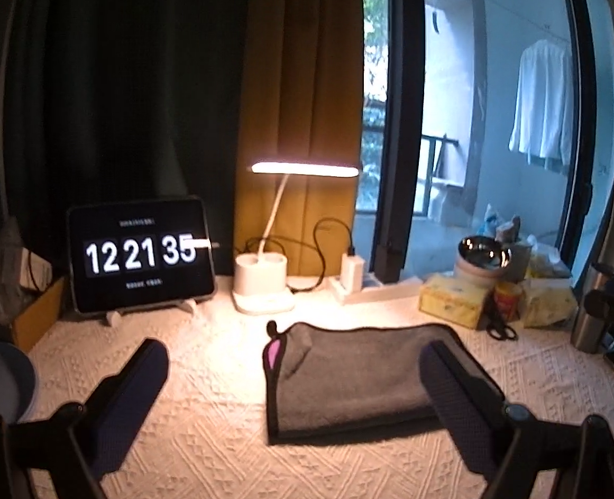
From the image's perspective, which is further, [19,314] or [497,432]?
[19,314]

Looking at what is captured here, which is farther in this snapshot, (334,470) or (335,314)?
(335,314)

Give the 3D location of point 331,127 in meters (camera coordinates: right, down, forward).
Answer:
(0.044, -0.213, 0.538)

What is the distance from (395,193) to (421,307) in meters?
0.295

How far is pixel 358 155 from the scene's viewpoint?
556 mm

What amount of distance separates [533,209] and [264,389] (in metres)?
2.521

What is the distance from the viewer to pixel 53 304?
391 mm

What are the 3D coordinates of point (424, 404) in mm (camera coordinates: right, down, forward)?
(135, 174, 320)

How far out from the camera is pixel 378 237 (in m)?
0.810

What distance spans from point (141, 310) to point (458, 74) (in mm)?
2592

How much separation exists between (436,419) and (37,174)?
2.447ft

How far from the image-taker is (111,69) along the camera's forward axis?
1.382 feet

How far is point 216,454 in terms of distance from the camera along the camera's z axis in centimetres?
26.3

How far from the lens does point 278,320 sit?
1.697 ft

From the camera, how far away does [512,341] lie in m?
0.466

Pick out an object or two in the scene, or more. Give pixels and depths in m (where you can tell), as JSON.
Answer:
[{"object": "white patterned tablecloth", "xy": [239, 484], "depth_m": 0.234}, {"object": "grey towel", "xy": [346, 378], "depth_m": 0.384}, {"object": "lit desk lamp", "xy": [264, 283], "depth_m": 0.565}, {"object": "tablet clock", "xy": [140, 256], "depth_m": 0.488}, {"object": "pink tag", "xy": [274, 353]}]

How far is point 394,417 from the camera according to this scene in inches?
12.30

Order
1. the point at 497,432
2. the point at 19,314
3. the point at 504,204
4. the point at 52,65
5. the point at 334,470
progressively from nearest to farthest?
the point at 497,432 → the point at 334,470 → the point at 19,314 → the point at 52,65 → the point at 504,204
